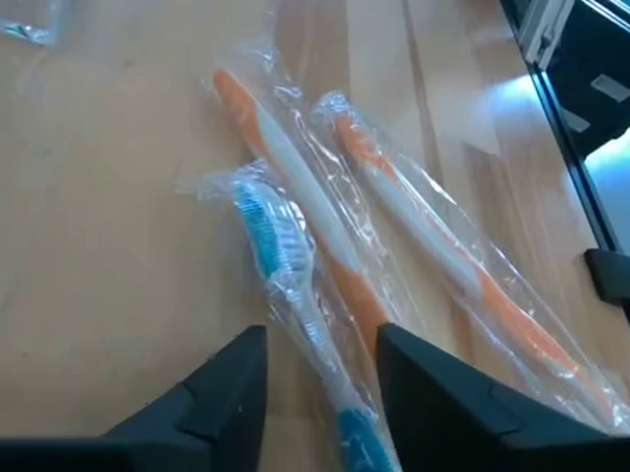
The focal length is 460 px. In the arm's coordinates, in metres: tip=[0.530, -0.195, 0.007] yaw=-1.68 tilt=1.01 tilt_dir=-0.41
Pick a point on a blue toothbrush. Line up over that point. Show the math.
Blue toothbrush: pixel (297, 304)
Going straight down, the gripper lands at: (312, 347)
Offset right in the picture ≈ -0.005 m
Offset up in the picture ≈ 0.010 m
Picture right, in the arm's axes = (cos(yaw), sin(yaw)) = (cos(-1.68), sin(-1.68)) = (-0.109, -0.994)
Picture up, in the arm's axes = (-sin(yaw), cos(yaw)) = (0.994, -0.109)
Move = offset right × picture right + offset up × picture up = -0.005 × (-0.109, -0.994) + 0.010 × (0.994, -0.109) = (0.010, 0.004) m
New position = tip + move = (0.530, -0.195) + (0.010, 0.004) = (0.540, -0.191) m
Length of the move = √(0.010² + 0.004²) = 0.011 m
Already lined up (within 0.02 m)? 0.011 < 0.02, so yes
